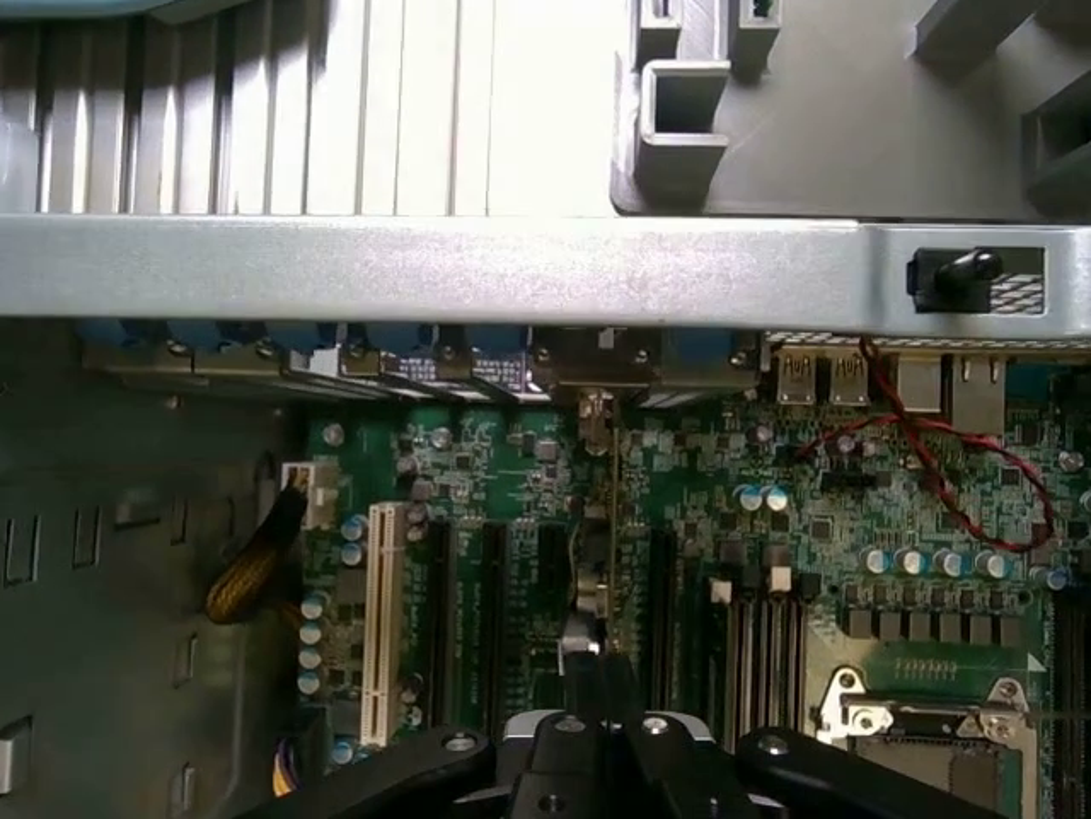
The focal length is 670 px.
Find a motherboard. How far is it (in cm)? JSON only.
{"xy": [774, 587], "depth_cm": 22.7}
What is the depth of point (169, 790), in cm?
19.0
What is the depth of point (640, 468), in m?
0.251
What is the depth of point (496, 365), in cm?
15.0
